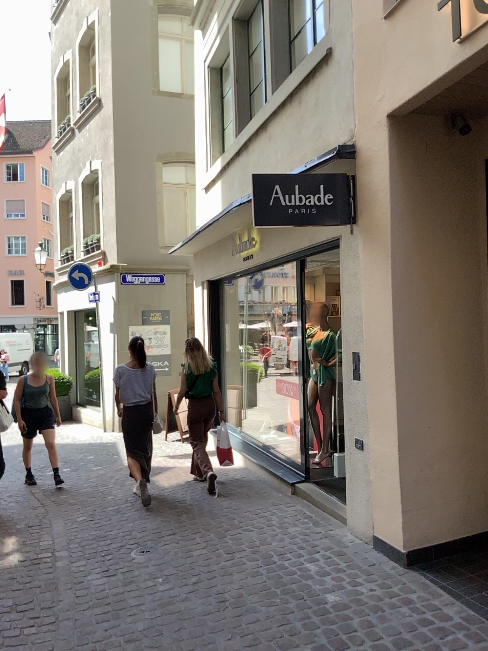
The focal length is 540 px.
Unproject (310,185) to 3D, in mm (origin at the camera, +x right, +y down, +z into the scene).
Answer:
(464, -984, 3855)

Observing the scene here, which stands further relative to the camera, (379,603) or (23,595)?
(23,595)

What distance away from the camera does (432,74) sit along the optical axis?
2.93m

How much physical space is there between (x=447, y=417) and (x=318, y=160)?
2.00m

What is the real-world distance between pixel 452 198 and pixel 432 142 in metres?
0.39

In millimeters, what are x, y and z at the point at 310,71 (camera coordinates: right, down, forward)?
(506, -1962, 4203)

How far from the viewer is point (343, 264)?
12.9 feet

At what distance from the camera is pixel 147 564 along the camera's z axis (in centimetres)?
371

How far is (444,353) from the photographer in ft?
11.8

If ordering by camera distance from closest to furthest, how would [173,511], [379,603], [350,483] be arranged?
[379,603], [350,483], [173,511]

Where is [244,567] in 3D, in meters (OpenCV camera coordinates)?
(-0.01, 1.60, 3.56)

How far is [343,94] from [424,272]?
1.52m

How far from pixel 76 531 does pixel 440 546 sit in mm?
2824

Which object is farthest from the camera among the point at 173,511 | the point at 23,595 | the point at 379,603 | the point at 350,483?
the point at 173,511

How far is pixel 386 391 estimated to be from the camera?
3643 millimetres

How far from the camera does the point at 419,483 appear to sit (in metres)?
3.50

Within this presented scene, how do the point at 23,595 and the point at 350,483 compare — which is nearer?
the point at 23,595

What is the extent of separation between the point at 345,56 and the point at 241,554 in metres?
3.69

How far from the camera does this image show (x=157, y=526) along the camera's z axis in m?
4.50

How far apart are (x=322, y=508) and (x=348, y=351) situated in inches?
59.4

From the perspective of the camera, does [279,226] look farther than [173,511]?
No

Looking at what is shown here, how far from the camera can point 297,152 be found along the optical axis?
4336 mm

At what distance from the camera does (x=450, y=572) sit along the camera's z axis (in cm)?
324
